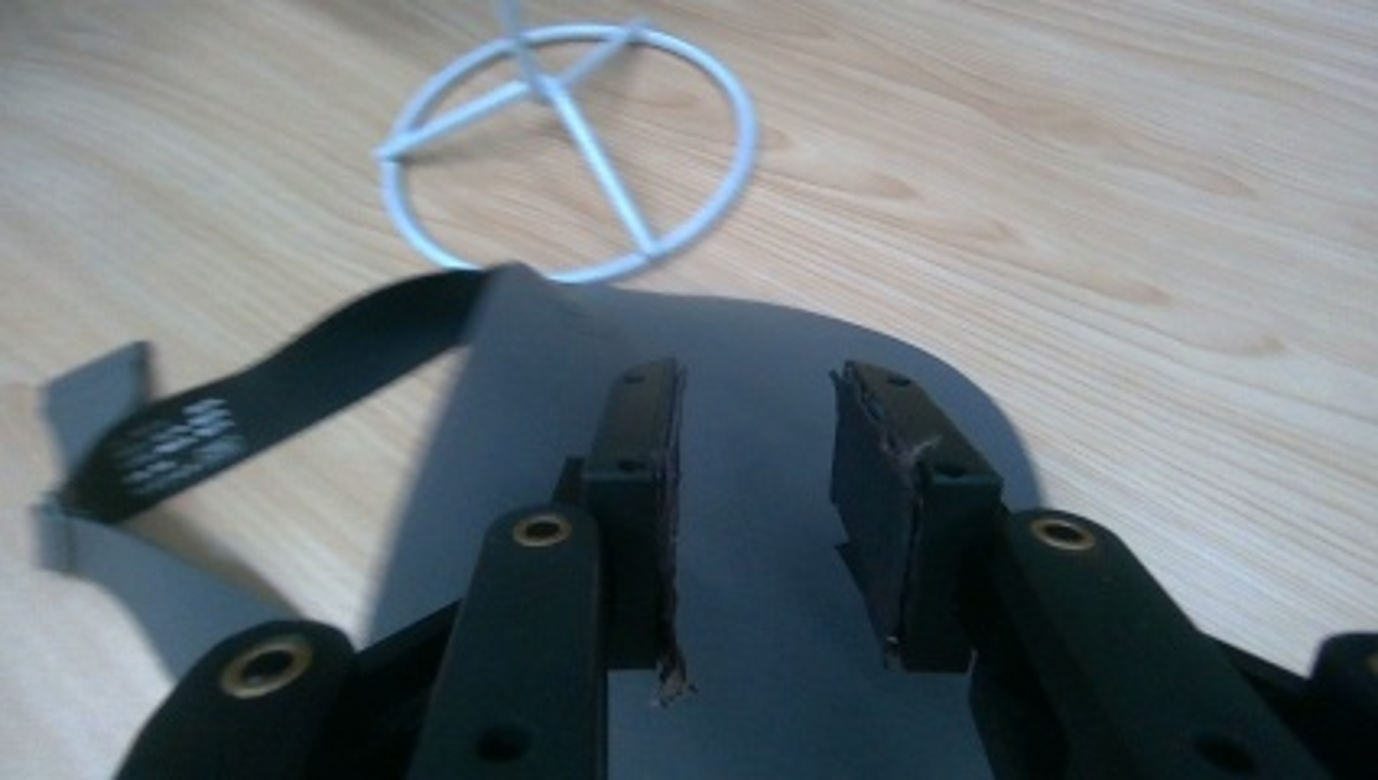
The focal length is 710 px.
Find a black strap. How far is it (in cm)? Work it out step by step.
Location: (199, 430)
Opposite edges: (260, 363), (295, 433)
Apparent size = √((295 - 260)² + (433 - 363)²) = 78 px
Physical size ≈ 2.4 cm
Depth = focal length × physical size / apparent size = 710 × 2.4 / 78 = 21.8 cm
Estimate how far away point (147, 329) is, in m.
0.238
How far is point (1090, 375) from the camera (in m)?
0.207
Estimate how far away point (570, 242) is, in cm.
24.3
